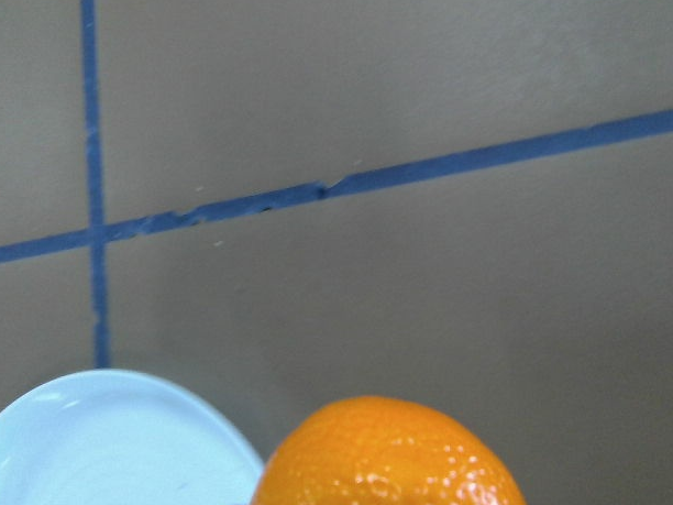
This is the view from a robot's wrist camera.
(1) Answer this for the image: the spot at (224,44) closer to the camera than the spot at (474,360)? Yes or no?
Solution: no
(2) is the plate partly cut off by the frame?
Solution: Yes, it's cut off.
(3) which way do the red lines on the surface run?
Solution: The lines are blue, not red; one runs roughly up and down and the other slants across.
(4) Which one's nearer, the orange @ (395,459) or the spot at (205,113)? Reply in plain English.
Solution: When the orange @ (395,459) and the spot at (205,113) are compared by distance to the camera, the closer is the orange @ (395,459).
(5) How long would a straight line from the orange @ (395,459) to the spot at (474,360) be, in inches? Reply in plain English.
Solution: The Euclidean distance from the orange @ (395,459) to the spot at (474,360) measures 3.9 in.
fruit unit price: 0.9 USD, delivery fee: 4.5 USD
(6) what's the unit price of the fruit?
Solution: 0.9 USD
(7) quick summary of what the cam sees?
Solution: A shiny orange fruit and part of a white plate on a greyish surface crossed by blue lines.
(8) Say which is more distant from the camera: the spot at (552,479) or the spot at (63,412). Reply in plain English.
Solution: Of the spot at (552,479) and the spot at (63,412), the more distant from the viewpoint is the spot at (63,412).
